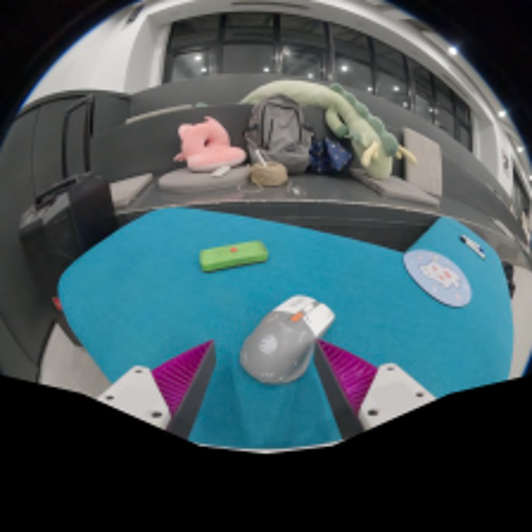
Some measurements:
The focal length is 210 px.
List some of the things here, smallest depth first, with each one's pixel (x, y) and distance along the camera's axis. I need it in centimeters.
1. gray computer mouse: [279, 352], 18.2 cm
2. green case: [243, 252], 34.2 cm
3. gray cushion: [124, 193], 64.1 cm
4. gray cushion: [181, 179], 76.3 cm
5. gray backpack: [276, 129], 84.4 cm
6. gray cushion: [390, 186], 85.0 cm
7. green dinosaur plush toy: [345, 115], 85.5 cm
8. pink plush neck pillow: [205, 146], 91.7 cm
9. dark blue bag: [326, 155], 94.5 cm

